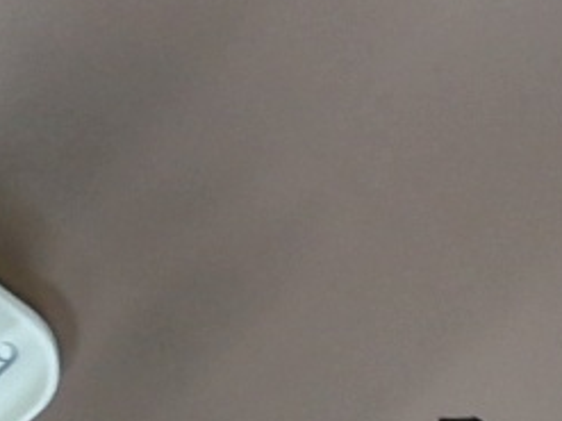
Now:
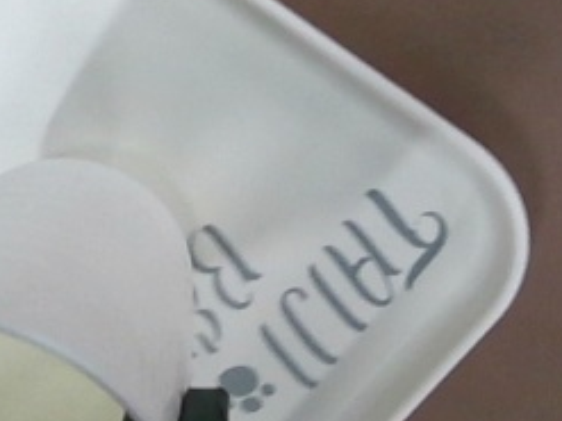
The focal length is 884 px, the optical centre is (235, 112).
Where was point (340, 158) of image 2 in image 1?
out of view
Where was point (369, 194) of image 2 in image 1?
out of view
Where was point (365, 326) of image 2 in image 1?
out of view
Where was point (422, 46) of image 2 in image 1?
[6, 247]
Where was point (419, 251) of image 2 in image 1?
out of view
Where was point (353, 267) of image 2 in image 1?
out of view
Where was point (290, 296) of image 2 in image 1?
out of view
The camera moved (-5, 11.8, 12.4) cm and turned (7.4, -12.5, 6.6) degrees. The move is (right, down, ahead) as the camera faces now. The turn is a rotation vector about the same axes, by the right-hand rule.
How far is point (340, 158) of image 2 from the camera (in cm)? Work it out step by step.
Match in image 1: out of view, so can't triangulate
Estimated depth: about 22.4 cm
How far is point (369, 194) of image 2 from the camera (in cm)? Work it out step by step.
Match in image 1: out of view, so can't triangulate
Estimated depth: about 22.5 cm
